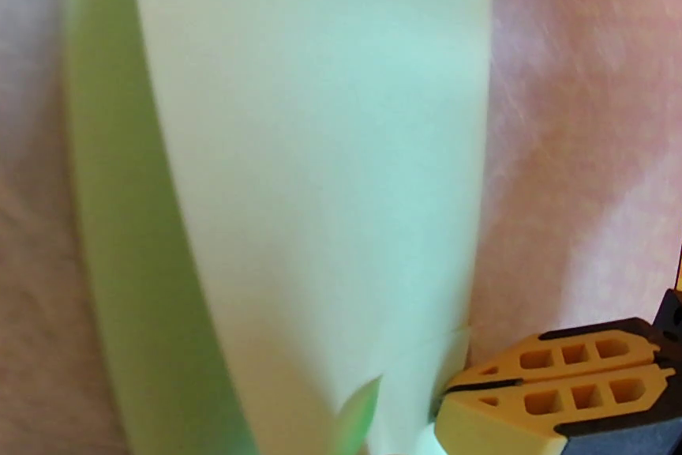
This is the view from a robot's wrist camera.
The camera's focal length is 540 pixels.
Give me the in-plane correction for aiming the gripper at the paper at (316,26).
Options: 0 cm to the right, 7 cm up | 0 cm to the right, 7 cm down
-> 0 cm to the right, 7 cm up
remaining gripper advance to the paper at (316,26)?
Options: 3 cm | 5 cm | 15 cm | 9 cm
-> 3 cm
